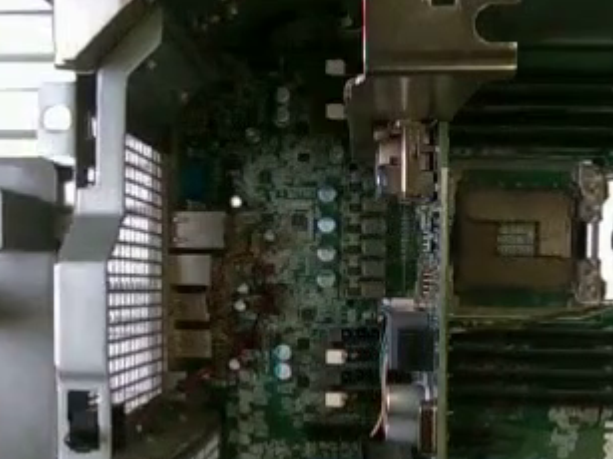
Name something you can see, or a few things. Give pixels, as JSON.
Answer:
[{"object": "gpu", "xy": [414, 390]}]

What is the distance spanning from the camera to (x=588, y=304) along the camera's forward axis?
369 mm

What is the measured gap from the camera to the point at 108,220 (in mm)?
259

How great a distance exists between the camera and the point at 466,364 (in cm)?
37.6

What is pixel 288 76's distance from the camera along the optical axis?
39.8 cm

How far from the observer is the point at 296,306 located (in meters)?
0.388

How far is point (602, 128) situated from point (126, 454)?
26.2cm

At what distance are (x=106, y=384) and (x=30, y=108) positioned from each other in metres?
0.233

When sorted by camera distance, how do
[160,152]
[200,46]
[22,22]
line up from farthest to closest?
[22,22], [160,152], [200,46]

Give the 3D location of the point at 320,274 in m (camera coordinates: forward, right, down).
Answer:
(0.382, 0.007, 0.022)

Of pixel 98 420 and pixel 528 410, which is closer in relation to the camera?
pixel 98 420

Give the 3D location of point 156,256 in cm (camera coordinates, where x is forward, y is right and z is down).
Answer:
(34.4, -6.4, 1.2)

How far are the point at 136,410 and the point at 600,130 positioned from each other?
0.248 metres

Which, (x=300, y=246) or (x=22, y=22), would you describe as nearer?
(x=300, y=246)

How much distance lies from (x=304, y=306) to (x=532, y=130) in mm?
139

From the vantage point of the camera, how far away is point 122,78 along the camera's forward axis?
10.36 inches

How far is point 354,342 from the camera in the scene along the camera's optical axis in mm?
376

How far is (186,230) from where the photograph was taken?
0.366 metres
